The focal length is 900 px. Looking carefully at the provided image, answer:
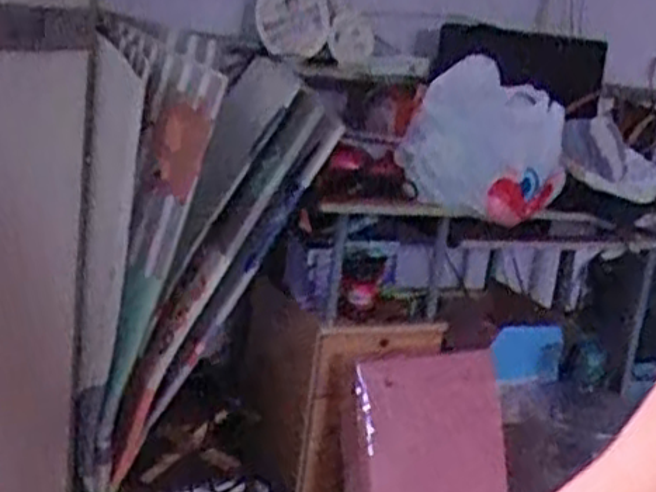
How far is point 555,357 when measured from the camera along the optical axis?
1.914m

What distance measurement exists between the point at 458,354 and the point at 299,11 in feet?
2.549

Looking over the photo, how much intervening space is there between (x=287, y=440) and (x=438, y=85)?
0.793 metres

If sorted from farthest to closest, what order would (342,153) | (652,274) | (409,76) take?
(652,274) > (409,76) > (342,153)

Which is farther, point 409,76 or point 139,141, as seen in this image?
point 409,76

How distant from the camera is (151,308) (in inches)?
61.87

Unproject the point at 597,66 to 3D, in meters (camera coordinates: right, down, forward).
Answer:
(0.601, -0.399, 2.022)

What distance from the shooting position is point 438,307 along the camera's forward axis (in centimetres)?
184.6

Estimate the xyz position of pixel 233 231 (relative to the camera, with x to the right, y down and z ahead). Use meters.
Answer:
(-0.167, -0.026, 1.604)

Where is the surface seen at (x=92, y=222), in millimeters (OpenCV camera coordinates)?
(-346, -34, 1321)

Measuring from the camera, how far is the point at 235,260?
1626 mm

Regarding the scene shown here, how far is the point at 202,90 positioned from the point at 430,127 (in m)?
0.527

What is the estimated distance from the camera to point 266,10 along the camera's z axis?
5.800 feet

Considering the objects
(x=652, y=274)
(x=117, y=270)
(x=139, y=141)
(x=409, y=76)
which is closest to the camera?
(x=139, y=141)

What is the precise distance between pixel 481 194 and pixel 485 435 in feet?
1.969

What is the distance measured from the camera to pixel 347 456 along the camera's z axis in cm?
178.9

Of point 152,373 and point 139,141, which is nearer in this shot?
point 139,141

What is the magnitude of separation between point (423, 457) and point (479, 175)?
625mm

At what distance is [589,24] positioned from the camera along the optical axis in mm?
2044

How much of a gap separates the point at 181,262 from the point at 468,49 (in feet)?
2.436

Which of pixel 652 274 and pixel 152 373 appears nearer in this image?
pixel 152 373

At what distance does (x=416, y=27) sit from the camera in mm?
1944

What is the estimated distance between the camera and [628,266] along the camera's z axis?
2.001 meters
